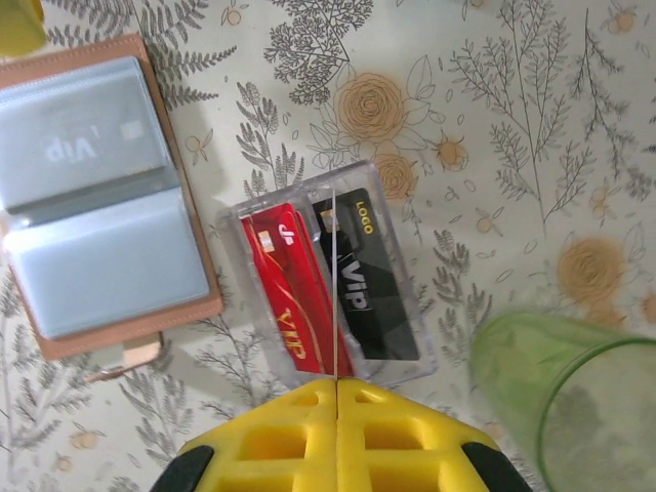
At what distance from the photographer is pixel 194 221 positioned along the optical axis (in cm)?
22.4

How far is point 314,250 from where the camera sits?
0.183 m

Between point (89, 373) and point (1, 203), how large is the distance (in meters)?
0.105

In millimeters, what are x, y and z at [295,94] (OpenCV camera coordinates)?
(-20, -86, 227)

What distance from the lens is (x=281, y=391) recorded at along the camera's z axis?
0.243 meters

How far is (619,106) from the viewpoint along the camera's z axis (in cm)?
24.5

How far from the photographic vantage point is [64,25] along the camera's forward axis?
21.3 centimetres

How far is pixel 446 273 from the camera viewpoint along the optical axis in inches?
9.67

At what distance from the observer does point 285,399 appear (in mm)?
80

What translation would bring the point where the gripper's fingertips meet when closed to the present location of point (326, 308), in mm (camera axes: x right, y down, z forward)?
(-3, -6, 98)

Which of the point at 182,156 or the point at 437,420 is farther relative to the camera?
the point at 182,156

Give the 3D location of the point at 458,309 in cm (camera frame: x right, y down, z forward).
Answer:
(7.9, 3.9, 24.9)

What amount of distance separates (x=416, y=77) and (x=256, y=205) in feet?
0.395

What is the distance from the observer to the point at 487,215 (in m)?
0.244

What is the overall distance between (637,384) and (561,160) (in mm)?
132

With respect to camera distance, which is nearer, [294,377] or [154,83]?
[154,83]

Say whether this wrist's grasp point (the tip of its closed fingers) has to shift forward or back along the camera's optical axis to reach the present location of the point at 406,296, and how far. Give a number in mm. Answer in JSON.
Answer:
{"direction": "forward", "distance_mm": 99}

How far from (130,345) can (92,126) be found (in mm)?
122

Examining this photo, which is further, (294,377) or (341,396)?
(294,377)

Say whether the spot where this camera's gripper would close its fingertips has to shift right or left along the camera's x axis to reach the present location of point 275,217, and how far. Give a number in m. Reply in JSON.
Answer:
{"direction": "left", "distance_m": 0.028}

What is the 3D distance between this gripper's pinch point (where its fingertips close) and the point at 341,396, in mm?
15

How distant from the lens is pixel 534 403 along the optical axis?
0.554ft

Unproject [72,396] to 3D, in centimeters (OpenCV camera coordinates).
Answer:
(-15.2, 8.8, 23.2)

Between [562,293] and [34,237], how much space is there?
312 mm

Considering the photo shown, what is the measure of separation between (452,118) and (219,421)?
230 mm
